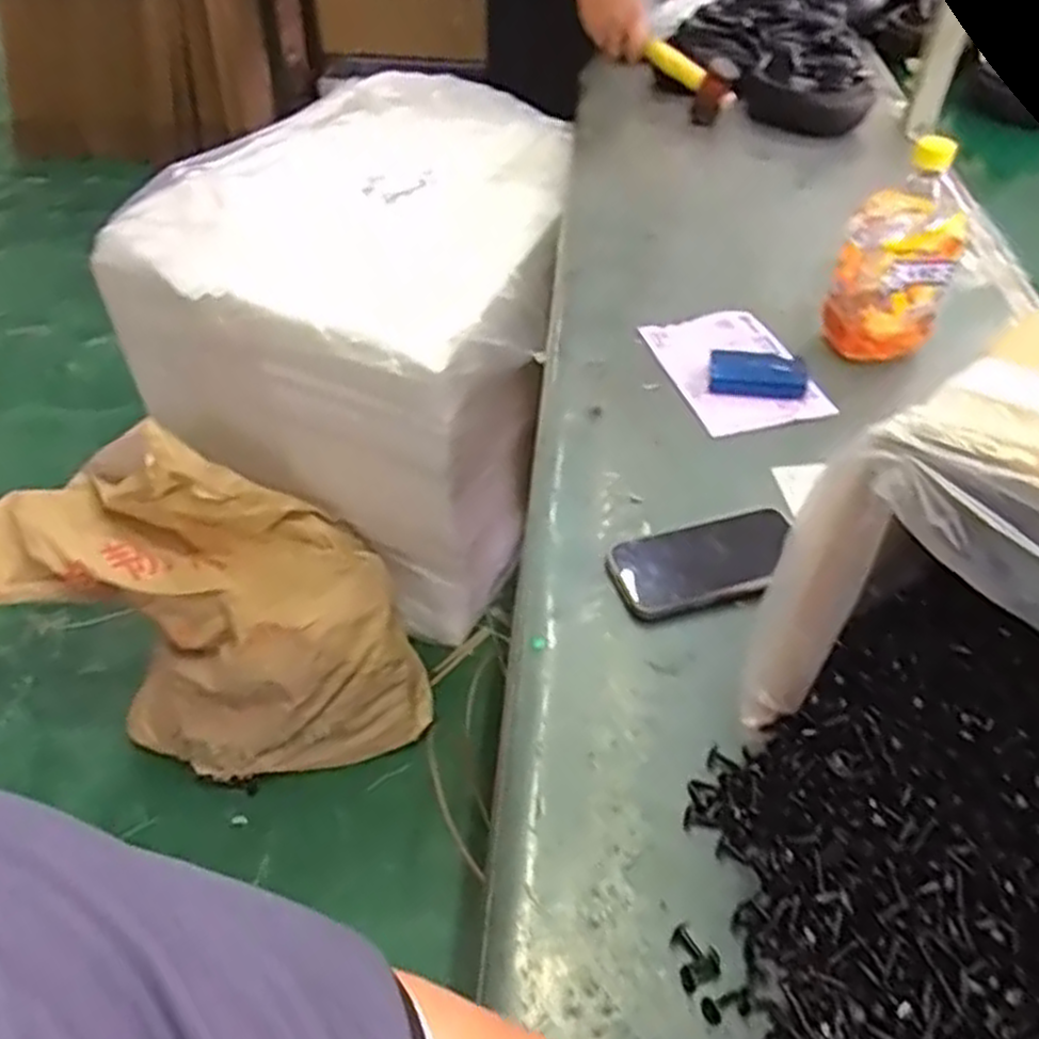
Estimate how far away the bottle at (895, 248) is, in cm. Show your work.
Edge pixels: (948, 136), (854, 361)
Physical size across the line of sight ≈ 23.4 cm
Size in pixels = √((948 − 854)² + (361 − 136)²) = 244 px
Focal length ≈ 840 px
Depth = focal length × physical size ÷ size in pixels = 840 × 23.4 ÷ 244 = 80.6 cm
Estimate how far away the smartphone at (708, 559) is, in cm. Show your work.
Edge pixels: (606, 571), (788, 526)
Physical size across the line of sight ≈ 14.6 cm
Size in pixels = √((788 − 606)² + (571 − 526)²) = 187 px
Depth = focal length × physical size ÷ size in pixels = 840 × 14.6 ÷ 187 = 65.6 cm
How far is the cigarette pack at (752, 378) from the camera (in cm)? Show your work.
Edge pixels: (708, 370), (808, 379)
Physical size across the line of sight ≈ 9.8 cm
Size in pixels = √((808 − 708)² + (379 − 370)²) = 100 px
Depth = focal length × physical size ÷ size in pixels = 840 × 9.8 ÷ 100 = 82.3 cm
